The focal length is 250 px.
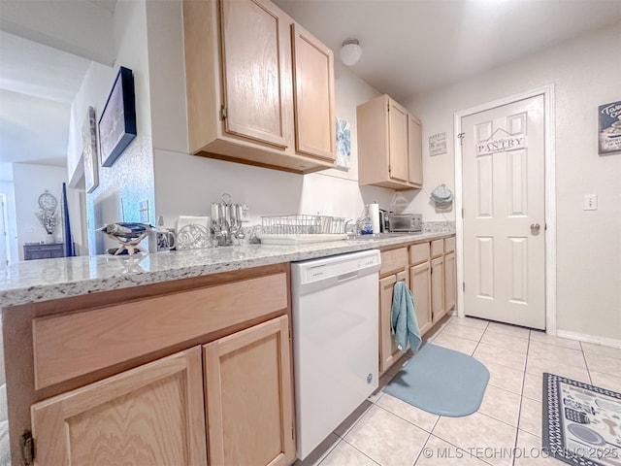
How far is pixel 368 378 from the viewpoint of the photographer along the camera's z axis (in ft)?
4.20

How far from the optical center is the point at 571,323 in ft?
6.68

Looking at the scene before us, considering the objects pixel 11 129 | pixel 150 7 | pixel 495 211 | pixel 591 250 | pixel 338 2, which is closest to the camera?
pixel 150 7

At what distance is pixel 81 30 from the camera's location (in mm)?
1488

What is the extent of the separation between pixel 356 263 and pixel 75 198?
5.38 m

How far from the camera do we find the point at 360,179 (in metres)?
2.43

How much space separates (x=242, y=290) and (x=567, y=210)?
104 inches

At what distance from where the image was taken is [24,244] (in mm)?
4875

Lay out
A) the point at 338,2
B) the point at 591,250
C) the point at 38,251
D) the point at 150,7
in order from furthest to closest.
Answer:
the point at 38,251, the point at 591,250, the point at 338,2, the point at 150,7

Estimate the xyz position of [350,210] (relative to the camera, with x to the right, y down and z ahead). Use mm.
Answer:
(376, -213, 2320)

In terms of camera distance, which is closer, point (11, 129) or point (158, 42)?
point (158, 42)

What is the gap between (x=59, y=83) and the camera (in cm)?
240

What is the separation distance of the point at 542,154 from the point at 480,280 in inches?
48.0

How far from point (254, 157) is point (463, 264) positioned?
232cm

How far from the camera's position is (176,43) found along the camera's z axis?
1.26 m

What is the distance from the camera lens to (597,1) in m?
1.62

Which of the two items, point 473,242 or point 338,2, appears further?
point 473,242

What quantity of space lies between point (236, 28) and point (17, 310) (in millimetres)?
1313

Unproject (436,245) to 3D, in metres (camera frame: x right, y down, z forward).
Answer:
(1.10, 0.11, 2.17)

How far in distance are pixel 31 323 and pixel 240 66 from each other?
120cm

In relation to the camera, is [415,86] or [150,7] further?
[415,86]

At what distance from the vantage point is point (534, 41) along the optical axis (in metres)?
1.98

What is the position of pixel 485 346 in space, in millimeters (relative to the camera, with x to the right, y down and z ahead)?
(1375, 887, 1948)
